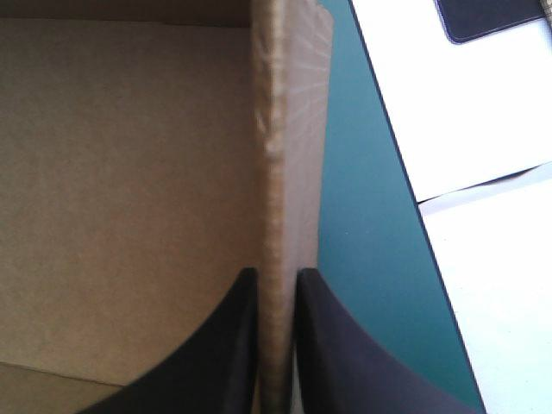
Q: I'd like the distance from the camera to the point at (318, 297). Answer in mm. Answer in a sentence.
A: The point at (318, 297) is at a depth of 100 millimeters.
Q: Could you figure out which of the point at (385, 24) and the point at (193, 382) is farther away? Answer in a sentence.
A: Depth comparison of the point at (385, 24) and the point at (193, 382): the farther is the point at (385, 24).
Q: Tell me the distance from the viewpoint to the point at (305, 379). Answer in mm. Answer in a sentence.
A: Relative to the camera, the point at (305, 379) sits at a depth of 98 millimeters.
Q: Please tell me whether the point at (492, 15) or the point at (341, 316) is farther from the camera. Answer in a sentence.
A: Of the point at (492, 15) and the point at (341, 316), the more distant from the viewpoint is the point at (492, 15).
Q: Looking at this photo, what's the depth of the point at (291, 318), in mm? Answer in a sentence.
A: The z-distance from the camera to the point at (291, 318) is 101 millimeters.
Q: The point at (318, 297) to the point at (385, 24), how far, in mm? Answer in a sentence.
A: The actual distance between the point at (318, 297) and the point at (385, 24) is close to 272 millimeters.
